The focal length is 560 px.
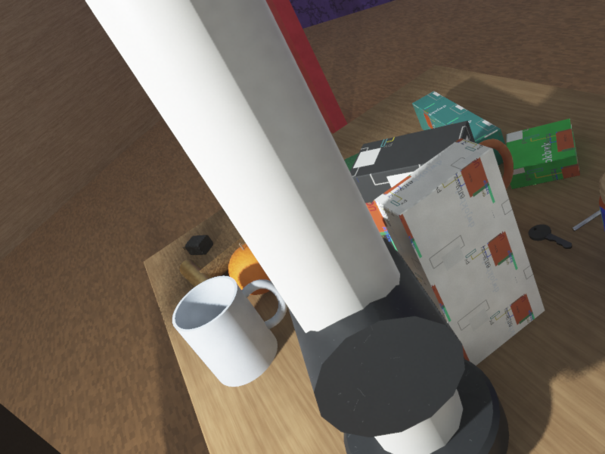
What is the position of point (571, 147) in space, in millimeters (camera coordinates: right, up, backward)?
(299, 88, -619)

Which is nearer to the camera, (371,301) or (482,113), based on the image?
(371,301)

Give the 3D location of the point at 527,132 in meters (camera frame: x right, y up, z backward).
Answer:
(0.275, 0.116, -0.681)

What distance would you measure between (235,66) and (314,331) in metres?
0.172

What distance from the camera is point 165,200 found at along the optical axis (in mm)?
2892

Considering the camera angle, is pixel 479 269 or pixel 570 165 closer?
pixel 479 269

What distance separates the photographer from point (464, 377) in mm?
445

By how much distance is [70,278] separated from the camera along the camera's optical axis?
266.9cm

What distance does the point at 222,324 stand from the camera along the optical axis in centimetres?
56.3

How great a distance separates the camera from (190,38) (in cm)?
24.1

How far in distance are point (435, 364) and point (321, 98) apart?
219.7 cm

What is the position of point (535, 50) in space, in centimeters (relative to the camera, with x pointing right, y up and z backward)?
(97.1, 73.7, -232.6)

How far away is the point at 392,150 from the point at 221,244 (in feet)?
1.397

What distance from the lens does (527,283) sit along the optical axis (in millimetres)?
479

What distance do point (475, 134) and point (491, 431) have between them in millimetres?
401

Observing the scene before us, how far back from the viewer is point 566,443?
405 mm

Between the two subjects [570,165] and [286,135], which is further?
[570,165]

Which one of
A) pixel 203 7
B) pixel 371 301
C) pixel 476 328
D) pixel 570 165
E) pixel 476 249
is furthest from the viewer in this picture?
pixel 570 165

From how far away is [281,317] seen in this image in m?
0.625

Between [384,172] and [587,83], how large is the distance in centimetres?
179.2

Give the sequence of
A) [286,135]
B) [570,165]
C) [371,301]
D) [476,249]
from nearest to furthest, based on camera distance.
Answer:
[286,135]
[371,301]
[476,249]
[570,165]

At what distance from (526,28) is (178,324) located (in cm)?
246.5

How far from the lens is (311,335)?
0.349 metres
